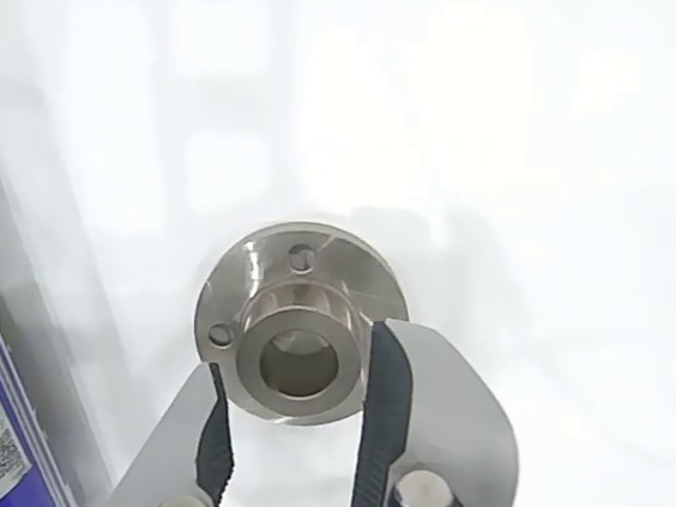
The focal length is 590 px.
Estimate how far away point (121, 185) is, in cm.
14.3
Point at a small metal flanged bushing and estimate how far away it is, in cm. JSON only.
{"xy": [295, 305], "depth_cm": 13.0}
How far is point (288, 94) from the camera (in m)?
0.133
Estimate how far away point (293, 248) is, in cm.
14.1
